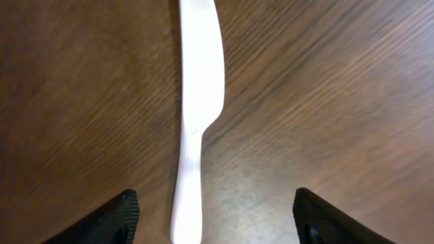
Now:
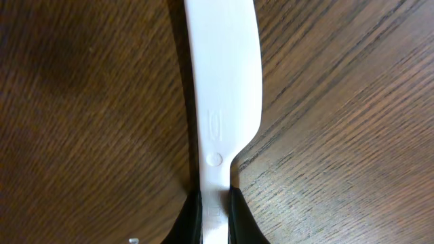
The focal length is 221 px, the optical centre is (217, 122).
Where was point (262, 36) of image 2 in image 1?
[233, 54]
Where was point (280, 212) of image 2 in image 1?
[239, 180]
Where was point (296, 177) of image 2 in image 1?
[251, 153]
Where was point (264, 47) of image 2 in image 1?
[234, 61]
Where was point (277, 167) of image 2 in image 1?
[238, 144]
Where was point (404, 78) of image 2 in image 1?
[318, 90]
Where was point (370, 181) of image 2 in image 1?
[301, 160]
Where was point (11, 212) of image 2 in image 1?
[33, 163]
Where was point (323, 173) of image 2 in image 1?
[270, 151]
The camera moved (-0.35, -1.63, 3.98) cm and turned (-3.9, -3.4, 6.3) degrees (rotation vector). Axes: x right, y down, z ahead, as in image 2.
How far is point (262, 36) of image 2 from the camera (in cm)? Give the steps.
Same point in image 1: (233, 54)
Lens distortion: small
With the camera's turn undone = (233, 54) rotated by (3.9, 3.4, -6.3) degrees = (238, 35)
Disparity in x = 238 − 262 = -24 px
Pixels from centre = 238 − 217 = 21 px
Depth = (focal length × move right − pixels from centre × move ahead) ÷ disparity = (221 × (-0.35) − 21 × 3.98) ÷ (-24) = (-77.35 − 83.58) ÷ (-24) = -160.93 ÷ (-24) = 6.7 cm
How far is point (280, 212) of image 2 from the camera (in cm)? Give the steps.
Same point in image 1: (239, 180)
Lens distortion: small
With the camera's turn undone = (239, 180) rotated by (3.9, 3.4, -6.3) degrees = (257, 161)
Disparity in y = 161 − 212 = -51 px
Pixels from centre = 161 − 122 = 39 px
Depth = (focal length × move down − pixels from centre × move ahead) ÷ disparity = (221 × (-1.63) − 39 × 3.98) ÷ (-51) = (-360.23 − 155.22) ÷ (-51) = -515.45 ÷ (-51) = 10.1 cm
